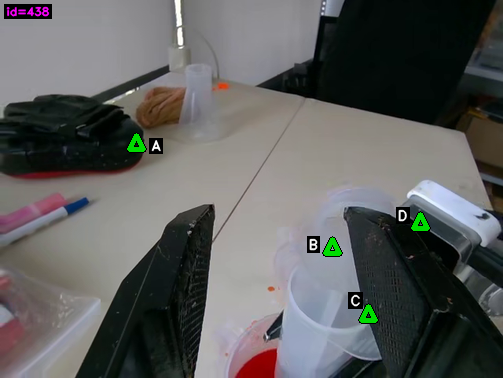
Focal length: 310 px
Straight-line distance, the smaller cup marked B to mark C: 36 mm.
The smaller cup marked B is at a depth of 118 mm.
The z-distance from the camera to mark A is 498 mm.
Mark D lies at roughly 162 mm from the camera.
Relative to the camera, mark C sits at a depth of 84 mm.
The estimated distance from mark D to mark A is 441 mm.
